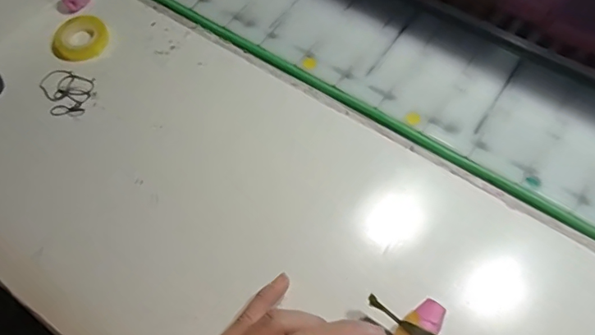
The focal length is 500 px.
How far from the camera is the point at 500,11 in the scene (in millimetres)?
449

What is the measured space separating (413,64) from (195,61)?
0.184 m

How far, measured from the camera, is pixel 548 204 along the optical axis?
1.189ft

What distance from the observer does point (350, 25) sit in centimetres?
43.9

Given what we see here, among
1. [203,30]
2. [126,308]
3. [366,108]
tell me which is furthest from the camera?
[126,308]

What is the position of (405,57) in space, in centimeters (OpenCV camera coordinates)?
(8.8, -9.1, 42.0)

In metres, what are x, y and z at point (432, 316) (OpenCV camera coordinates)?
(0.081, 0.091, 0.311)

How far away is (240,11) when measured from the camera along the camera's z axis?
0.442 m

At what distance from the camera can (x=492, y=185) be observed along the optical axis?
14.75 inches

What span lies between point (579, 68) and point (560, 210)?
140 millimetres

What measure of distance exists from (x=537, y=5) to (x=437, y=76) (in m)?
0.114

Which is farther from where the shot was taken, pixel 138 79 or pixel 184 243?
pixel 184 243

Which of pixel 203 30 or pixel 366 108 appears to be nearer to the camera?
pixel 366 108

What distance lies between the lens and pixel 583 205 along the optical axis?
1.186 ft

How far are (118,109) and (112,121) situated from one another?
12mm

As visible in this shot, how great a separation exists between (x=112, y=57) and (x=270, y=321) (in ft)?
0.921

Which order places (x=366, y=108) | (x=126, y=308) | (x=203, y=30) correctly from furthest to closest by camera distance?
(x=126, y=308) → (x=203, y=30) → (x=366, y=108)

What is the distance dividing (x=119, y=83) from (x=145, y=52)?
0.038 m

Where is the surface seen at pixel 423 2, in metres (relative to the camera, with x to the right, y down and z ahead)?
(0.112, -0.149, 0.456)

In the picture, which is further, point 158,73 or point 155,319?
point 155,319

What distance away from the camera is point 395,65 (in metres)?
0.416

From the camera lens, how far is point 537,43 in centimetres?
44.5

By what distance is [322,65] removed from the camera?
1.371 feet
